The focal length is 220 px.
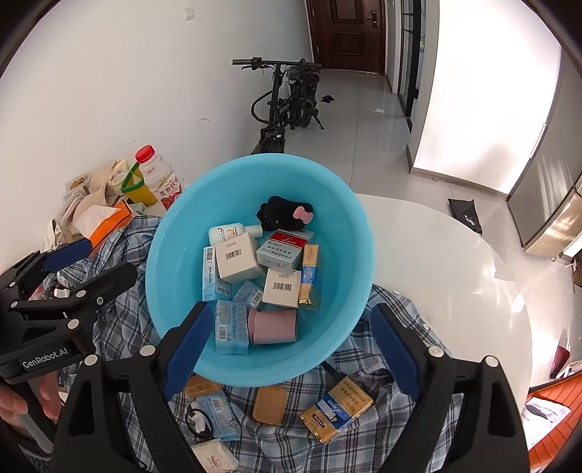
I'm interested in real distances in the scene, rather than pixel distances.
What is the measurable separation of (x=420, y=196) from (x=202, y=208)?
55.98 inches

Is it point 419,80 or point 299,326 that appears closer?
point 299,326

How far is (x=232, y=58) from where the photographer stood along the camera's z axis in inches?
41.30

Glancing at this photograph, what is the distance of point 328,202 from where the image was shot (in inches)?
11.03

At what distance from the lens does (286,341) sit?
0.864ft

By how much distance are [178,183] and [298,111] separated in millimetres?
1433

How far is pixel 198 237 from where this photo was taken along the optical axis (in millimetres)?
338

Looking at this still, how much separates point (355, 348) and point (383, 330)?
0.191m

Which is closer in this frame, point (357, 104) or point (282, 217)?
point (282, 217)

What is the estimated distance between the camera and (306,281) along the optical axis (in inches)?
10.99

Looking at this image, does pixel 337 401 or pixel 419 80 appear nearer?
pixel 337 401

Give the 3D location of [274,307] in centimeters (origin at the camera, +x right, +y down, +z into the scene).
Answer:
(-2.3, 9.4, 32.3)

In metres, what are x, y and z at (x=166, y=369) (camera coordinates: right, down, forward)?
(-0.046, 0.047, 0.065)

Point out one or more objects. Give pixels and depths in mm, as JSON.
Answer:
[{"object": "pink cup", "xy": [273, 326], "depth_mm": 276}, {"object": "tan case", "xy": [269, 404], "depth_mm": 247}, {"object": "plaid shirt", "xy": [382, 393], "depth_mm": 223}, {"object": "black plush toy", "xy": [286, 215], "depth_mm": 315}]

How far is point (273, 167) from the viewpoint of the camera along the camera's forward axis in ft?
0.994

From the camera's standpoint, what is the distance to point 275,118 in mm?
1173

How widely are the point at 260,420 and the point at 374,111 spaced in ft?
8.496

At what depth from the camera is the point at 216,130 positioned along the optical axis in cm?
116.3
